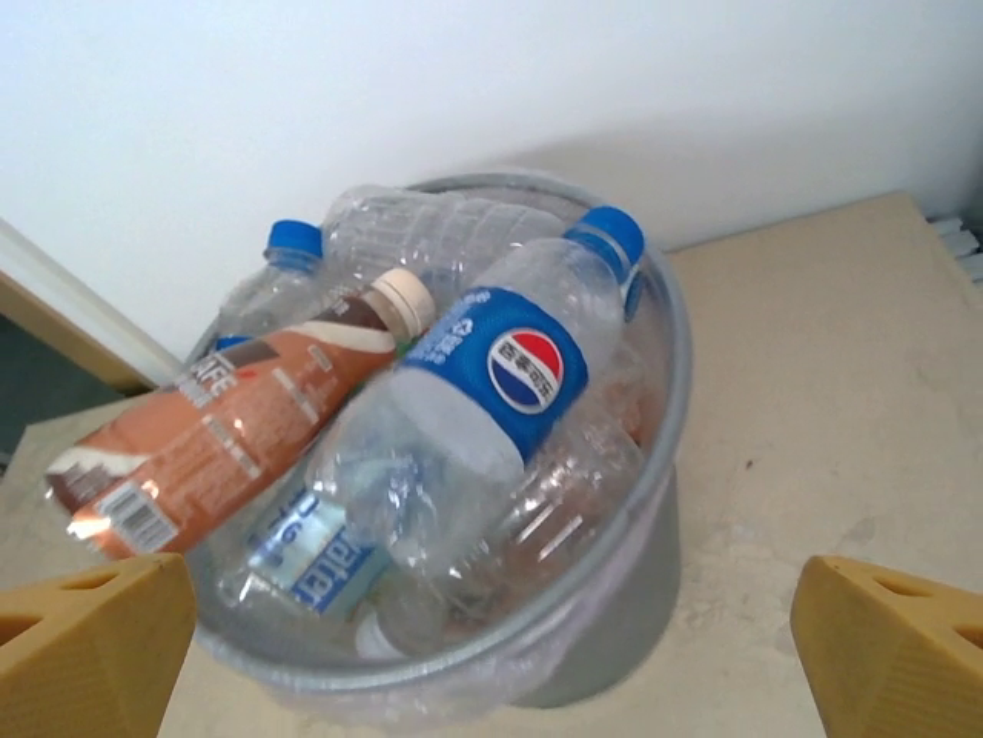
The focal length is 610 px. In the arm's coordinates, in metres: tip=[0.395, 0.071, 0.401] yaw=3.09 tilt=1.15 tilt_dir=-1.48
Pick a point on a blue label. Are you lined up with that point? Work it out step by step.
Blue label: at (496, 346)
Where the gripper would land if lowered vertically: below the image
Offset right in the image: about -0.016 m
Offset up in the image: about 0.092 m
Image right, in the arm's axes = (cos(yaw), sin(yaw)) = (cos(3.09), sin(3.09)) = (-0.999, 0.052)
Image up, in the arm's axes = (-sin(yaw), cos(yaw)) = (-0.052, -0.999)
Move = offset right * image right + offset up * image up = -0.016 * (-0.999, 0.052) + 0.092 * (-0.052, -0.999) = (0.011, -0.093) m
Goal = tip + move = (0.395, 0.071) + (0.011, -0.093) = (0.406, -0.022) m
Length of the move = sqrt(0.011^2 + (-0.093)^2) = 0.094 m
Lined up (within 0.02 m)? 0.094 >= 0.02, so no
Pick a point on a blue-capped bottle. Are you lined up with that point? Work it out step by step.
Blue-capped bottle: at (421, 460)
Where the gripper would land if lowered vertically: below the image
Offset right in the image: about -0.041 m
Offset up in the image: about 0.059 m
Image right, in the arm's axes = (cos(yaw), sin(yaw)) = (cos(3.09), sin(3.09)) = (-0.999, 0.052)
Image up, in the arm's axes = (-sin(yaw), cos(yaw)) = (-0.052, -0.999)
Move = offset right * image right + offset up * image up = -0.041 * (-0.999, 0.052) + 0.059 * (-0.052, -0.999) = (0.038, -0.061) m
Goal = tip + move = (0.395, 0.071) + (0.038, -0.061) = (0.433, 0.010) m
Length of the move = sqrt(0.038^2 + (-0.061)^2) = 0.072 m
Lined up (within 0.02 m)? 0.072 >= 0.02, so no
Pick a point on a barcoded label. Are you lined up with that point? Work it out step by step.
Barcoded label: at (139, 521)
Where the gripper would land if lowered vertically: below the image
Offset right in the image: about -0.151 m
Offset up in the image: about 0.055 m
Image right, in the arm's axes = (cos(yaw), sin(yaw)) = (cos(3.09), sin(3.09)) = (-0.999, 0.052)
Image up, in the arm's axes = (-sin(yaw), cos(yaw)) = (-0.052, -0.999)
Move = offset right * image right + offset up * image up = -0.151 * (-0.999, 0.052) + 0.055 * (-0.052, -0.999) = (0.148, -0.063) m
Goal = tip + move = (0.395, 0.071) + (0.148, -0.063) = (0.543, 0.008) m
Length of the move = sqrt(0.148^2 + (-0.063)^2) = 0.161 m
Lined up (within 0.02 m)? 0.161 >= 0.02, so no
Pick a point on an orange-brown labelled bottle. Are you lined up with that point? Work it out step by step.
Orange-brown labelled bottle: at (162, 475)
Where the gripper would land if lowered vertically: below the image
Offset right in the image: about -0.144 m
Offset up in the image: about 0.070 m
Image right, in the arm's axes = (cos(yaw), sin(yaw)) = (cos(3.09), sin(3.09)) = (-0.999, 0.052)
Image up, in the arm's axes = (-sin(yaw), cos(yaw)) = (-0.052, -0.999)
Move = offset right * image right + offset up * image up = -0.144 * (-0.999, 0.052) + 0.070 * (-0.052, -0.999) = (0.140, -0.077) m
Goal = tip + move = (0.395, 0.071) + (0.140, -0.077) = (0.535, -0.006) m
Length of the move = sqrt(0.140^2 + (-0.077)^2) = 0.160 m
Lined up (within 0.02 m)? 0.160 >= 0.02, so no
